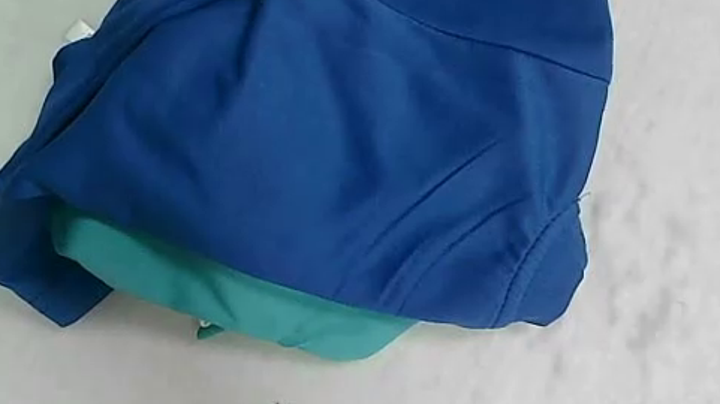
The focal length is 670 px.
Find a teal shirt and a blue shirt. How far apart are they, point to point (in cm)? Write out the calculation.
Teal shirt: pixel (247, 305), depth ≈ 27.3 cm
Blue shirt: pixel (336, 124), depth ≈ 25.9 cm
Gap in the image plane ≈ 7.8 cm
Depth gap = 27.3 - 25.9 = 1.4 cm
Distance = sqrt(gap in the image plane^2 + depth gap^2) = sqrt(7.8^2 + 1.4^2) = 7.9 cm
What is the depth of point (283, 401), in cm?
30.2
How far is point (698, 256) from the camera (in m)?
0.272
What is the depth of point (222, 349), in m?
0.312
